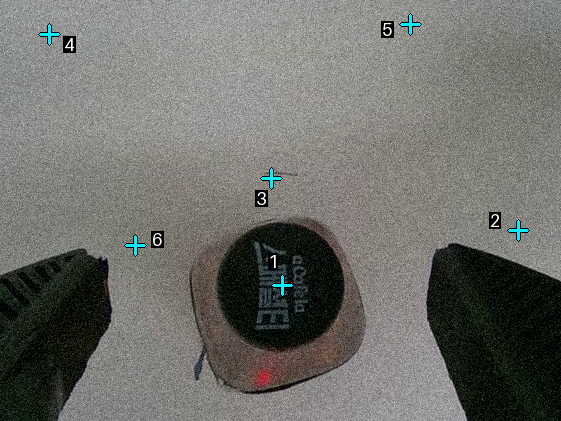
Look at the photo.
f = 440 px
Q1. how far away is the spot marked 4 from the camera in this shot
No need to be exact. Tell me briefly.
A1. The camera is 345 millimetres from the spot marked 4.

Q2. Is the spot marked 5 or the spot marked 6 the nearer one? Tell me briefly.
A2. The spot marked 6 is closer to the camera.

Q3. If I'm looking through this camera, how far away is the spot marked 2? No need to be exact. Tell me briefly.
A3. Roughly 315 millimetres from the viewpoint.

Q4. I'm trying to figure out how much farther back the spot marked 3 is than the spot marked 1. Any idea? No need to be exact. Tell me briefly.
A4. Close to 186 millimetres.

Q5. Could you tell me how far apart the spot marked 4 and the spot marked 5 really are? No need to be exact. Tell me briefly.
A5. It's about 284 millimetres.

